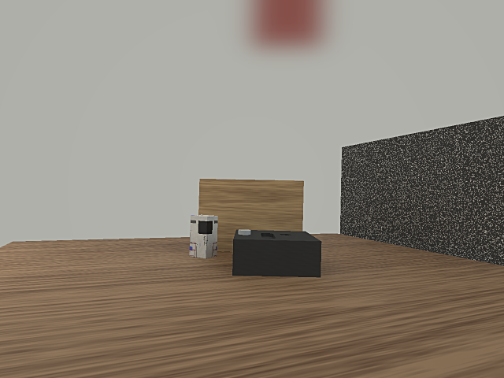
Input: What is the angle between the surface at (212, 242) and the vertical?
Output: approx. 0 degrees
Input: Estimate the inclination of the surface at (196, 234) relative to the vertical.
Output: approx. 0 degrees
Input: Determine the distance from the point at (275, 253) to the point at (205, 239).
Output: approx. 194 mm
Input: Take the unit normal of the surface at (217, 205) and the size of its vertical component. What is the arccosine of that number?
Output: approx. 90 degrees
